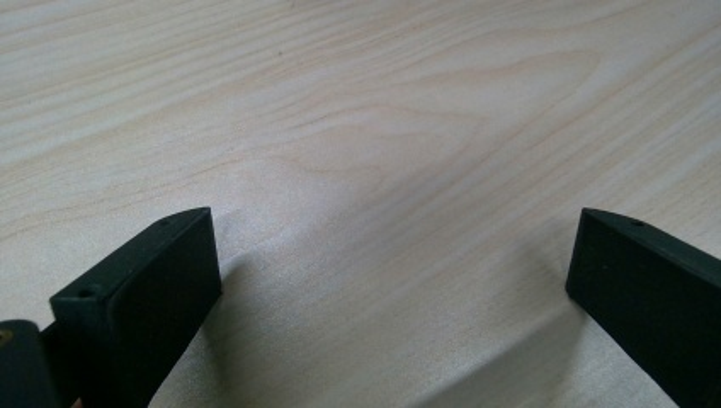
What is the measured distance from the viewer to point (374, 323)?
0.448 ft

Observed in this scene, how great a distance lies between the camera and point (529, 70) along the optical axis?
0.639 feet

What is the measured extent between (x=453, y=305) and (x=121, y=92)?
189mm

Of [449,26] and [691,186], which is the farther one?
[449,26]

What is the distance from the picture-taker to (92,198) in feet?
0.52

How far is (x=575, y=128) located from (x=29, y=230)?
9.75 inches

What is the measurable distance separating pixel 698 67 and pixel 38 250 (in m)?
0.33

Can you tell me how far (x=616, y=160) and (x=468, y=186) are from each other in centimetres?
7.2

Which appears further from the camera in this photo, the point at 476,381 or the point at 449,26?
the point at 449,26

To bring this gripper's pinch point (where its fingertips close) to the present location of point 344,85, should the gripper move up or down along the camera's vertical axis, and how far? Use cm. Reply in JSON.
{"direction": "up", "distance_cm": 6.8}

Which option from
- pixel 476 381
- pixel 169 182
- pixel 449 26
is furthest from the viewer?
pixel 449 26

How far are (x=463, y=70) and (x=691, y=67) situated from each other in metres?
0.12

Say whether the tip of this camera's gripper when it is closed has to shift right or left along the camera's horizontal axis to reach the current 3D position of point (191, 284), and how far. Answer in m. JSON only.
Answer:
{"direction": "left", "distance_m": 0.050}

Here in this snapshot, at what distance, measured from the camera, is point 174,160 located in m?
0.17

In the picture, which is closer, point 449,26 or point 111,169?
point 111,169

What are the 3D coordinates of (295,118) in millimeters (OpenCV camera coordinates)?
(-32, -42, 179)

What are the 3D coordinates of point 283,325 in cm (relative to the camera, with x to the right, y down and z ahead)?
(-2.9, 4.5, 13.6)

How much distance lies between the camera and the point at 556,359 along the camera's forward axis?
5.18 inches

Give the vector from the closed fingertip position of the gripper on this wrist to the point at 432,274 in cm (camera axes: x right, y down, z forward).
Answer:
(1.9, 2.0, 3.2)

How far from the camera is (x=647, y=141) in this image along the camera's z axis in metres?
0.17

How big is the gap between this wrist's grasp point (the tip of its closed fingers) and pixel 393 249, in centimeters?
3.8

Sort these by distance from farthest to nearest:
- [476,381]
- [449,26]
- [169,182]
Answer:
[449,26], [169,182], [476,381]

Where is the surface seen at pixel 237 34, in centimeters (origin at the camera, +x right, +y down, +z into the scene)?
(-6.9, -9.5, 20.5)

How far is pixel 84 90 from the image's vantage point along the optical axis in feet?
0.61

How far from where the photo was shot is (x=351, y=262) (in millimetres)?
147

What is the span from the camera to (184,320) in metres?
0.09

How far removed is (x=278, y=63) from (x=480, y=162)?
116mm
